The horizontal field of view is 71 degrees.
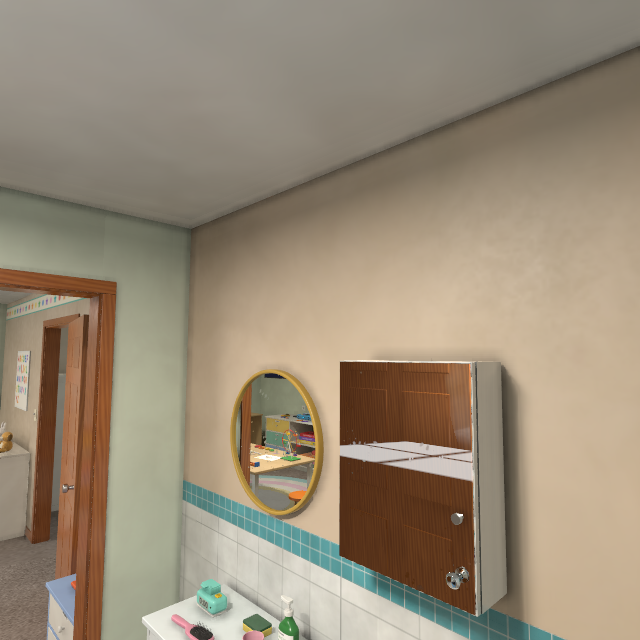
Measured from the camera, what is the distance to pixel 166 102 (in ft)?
3.892

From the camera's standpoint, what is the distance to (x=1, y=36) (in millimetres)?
945

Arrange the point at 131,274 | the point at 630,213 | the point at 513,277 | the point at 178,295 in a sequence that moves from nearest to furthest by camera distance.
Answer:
the point at 630,213 → the point at 513,277 → the point at 131,274 → the point at 178,295

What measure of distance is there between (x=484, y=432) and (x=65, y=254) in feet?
5.958

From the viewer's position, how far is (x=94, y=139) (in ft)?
4.567

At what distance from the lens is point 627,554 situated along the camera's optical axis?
0.919 meters

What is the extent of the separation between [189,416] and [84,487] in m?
0.538

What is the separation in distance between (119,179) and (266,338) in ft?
2.725

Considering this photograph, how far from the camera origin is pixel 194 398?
7.296ft

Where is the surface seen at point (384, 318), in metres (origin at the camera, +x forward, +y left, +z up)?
(1.406, -0.203, 0.005)

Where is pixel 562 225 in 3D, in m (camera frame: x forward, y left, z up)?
(1.048, -0.569, 0.222)

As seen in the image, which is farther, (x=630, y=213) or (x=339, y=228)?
(x=339, y=228)

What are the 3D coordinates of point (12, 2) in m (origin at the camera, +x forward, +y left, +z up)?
(0.854, 0.588, 0.607)

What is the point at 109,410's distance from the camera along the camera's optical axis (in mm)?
2011

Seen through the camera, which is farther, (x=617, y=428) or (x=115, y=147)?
(x=115, y=147)

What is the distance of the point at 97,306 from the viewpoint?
2024 mm

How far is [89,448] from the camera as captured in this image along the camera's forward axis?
78.01 inches

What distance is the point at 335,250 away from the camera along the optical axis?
1.580m

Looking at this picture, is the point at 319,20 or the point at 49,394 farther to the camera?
the point at 49,394

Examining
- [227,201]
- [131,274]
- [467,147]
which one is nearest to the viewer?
[467,147]

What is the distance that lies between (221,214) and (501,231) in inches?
53.99

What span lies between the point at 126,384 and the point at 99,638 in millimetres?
1088

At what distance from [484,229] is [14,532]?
204.01 inches
